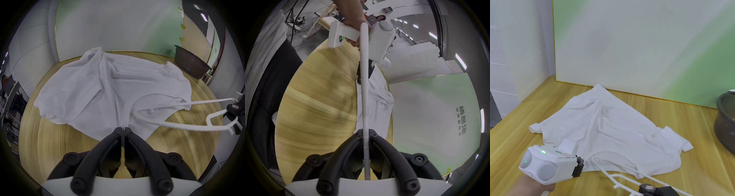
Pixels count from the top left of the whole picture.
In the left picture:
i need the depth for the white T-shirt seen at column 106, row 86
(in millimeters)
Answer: 179
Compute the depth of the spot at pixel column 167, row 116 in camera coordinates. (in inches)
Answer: 6.5
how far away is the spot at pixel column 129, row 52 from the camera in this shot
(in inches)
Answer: 18.1
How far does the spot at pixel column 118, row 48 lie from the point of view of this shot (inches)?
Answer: 17.0
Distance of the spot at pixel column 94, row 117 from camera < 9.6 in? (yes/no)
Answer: yes
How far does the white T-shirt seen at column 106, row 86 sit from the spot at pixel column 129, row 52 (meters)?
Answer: 0.423
